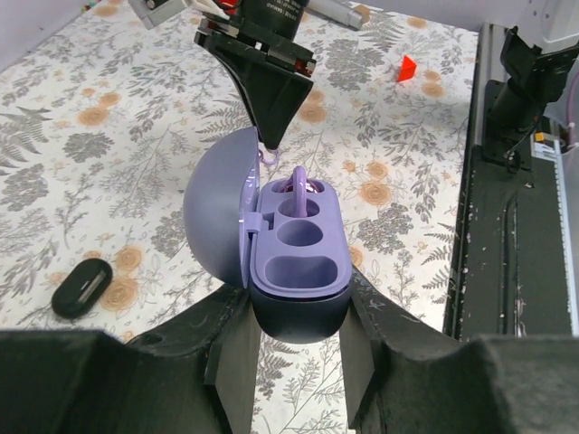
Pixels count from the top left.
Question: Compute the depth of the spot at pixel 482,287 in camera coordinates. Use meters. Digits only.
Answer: 0.433

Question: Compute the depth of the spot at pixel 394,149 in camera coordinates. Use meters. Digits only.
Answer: 0.557

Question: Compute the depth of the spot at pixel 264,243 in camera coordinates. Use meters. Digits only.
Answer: 0.108

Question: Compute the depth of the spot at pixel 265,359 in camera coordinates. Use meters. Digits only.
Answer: 0.380

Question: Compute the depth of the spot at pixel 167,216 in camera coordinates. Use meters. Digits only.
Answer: 0.472

